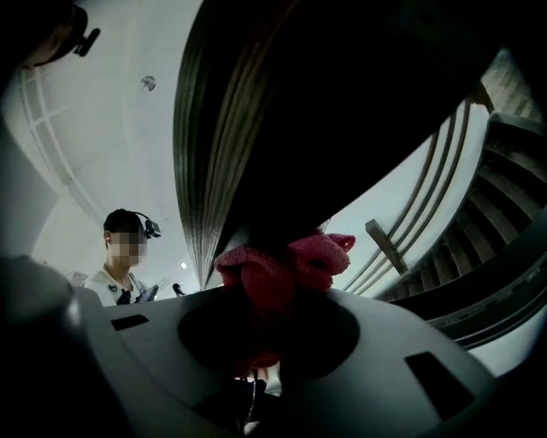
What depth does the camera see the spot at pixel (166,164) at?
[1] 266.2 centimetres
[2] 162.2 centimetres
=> [1] 266.2 centimetres
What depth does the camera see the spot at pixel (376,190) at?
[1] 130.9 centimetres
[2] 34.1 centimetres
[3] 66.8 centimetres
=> [1] 130.9 centimetres
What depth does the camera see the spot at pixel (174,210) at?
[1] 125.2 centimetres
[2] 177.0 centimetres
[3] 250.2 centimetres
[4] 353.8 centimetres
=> [4] 353.8 centimetres
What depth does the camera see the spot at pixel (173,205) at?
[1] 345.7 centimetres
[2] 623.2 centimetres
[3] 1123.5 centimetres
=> [1] 345.7 centimetres
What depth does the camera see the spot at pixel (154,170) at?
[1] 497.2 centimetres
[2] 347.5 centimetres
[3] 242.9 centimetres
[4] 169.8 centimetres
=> [3] 242.9 centimetres
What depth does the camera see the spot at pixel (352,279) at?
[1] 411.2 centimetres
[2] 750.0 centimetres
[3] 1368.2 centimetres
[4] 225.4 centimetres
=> [4] 225.4 centimetres
